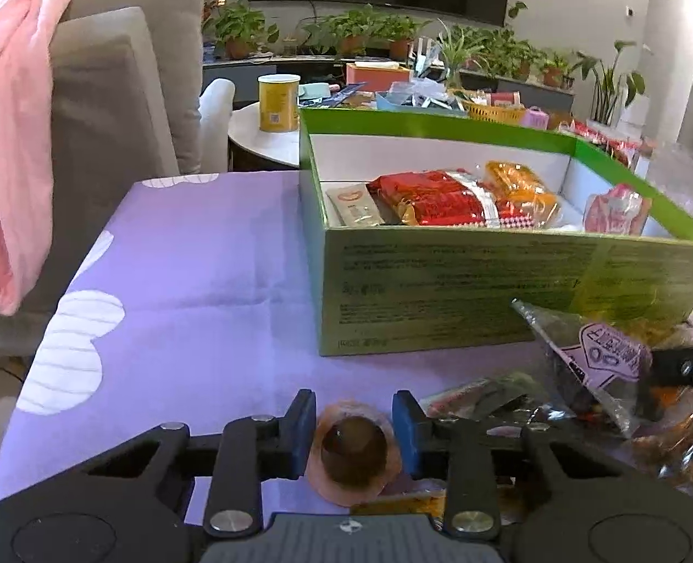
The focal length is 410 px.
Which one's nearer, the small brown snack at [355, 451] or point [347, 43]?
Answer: the small brown snack at [355, 451]
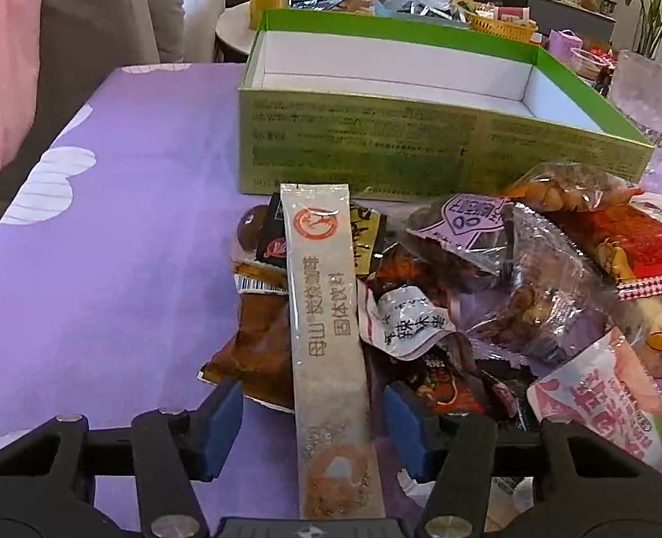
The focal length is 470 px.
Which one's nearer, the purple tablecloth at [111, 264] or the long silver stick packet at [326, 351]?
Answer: the long silver stick packet
